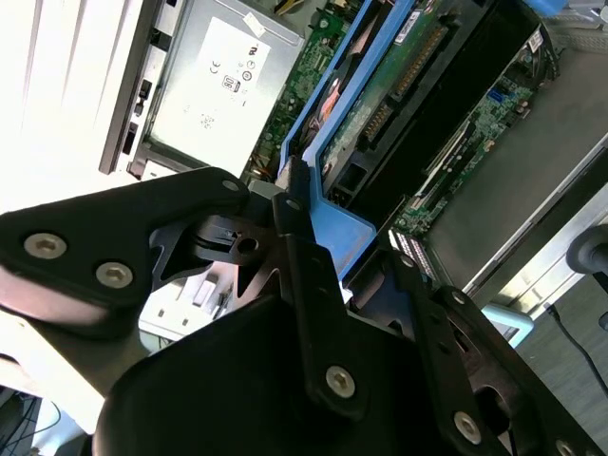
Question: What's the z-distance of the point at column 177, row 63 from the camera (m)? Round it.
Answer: Depth: 0.26m.

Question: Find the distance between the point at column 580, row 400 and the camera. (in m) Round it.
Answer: It's about 2.02m away.

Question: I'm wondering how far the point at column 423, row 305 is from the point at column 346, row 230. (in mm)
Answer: 42mm or so.

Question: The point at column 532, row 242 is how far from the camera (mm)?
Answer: The depth is 322mm.

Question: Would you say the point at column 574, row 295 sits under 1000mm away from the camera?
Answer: no

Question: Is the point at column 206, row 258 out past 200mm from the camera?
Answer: no

